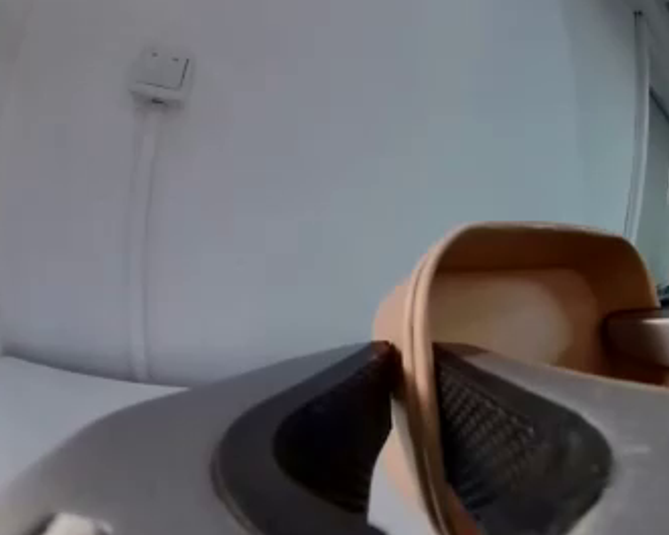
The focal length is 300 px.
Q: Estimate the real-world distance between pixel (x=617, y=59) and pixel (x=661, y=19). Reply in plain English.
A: Taking depth into account, pixel (x=617, y=59) and pixel (x=661, y=19) are 678 mm apart.
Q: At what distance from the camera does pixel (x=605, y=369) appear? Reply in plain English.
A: Pixel (x=605, y=369) is at a depth of 143 mm.
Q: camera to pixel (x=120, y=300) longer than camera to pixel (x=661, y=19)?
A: no
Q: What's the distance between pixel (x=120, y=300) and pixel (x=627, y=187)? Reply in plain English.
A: The segment joining pixel (x=120, y=300) and pixel (x=627, y=187) has a length of 1901 mm.
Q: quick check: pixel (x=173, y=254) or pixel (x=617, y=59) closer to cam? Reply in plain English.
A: For pixel (x=173, y=254) versus pixel (x=617, y=59), closer to the camera is pixel (x=173, y=254).
